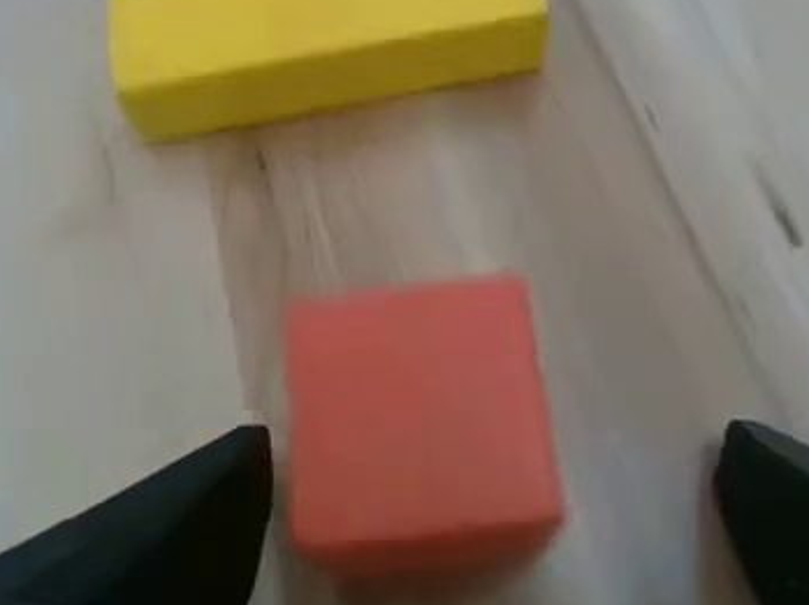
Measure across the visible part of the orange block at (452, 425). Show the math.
Physical size ≈ 3.0 cm
Edges: (292, 446), (548, 414)
Size in pixels = √((548 − 292)² + (446 − 414)²) = 258 px
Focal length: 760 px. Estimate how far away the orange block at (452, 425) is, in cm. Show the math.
Distance = focal length × physical size ÷ size in pixels = 760 × 3.0 ÷ 258 = 8.8 cm
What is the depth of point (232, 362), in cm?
11.9
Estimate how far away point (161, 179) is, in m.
0.134
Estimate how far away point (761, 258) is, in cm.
12.2
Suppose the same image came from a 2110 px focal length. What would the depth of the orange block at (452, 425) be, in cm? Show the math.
Distance = focal length × physical size ÷ size in pixels = 2110 × 3.0 ÷ 258 = 24.5 cm
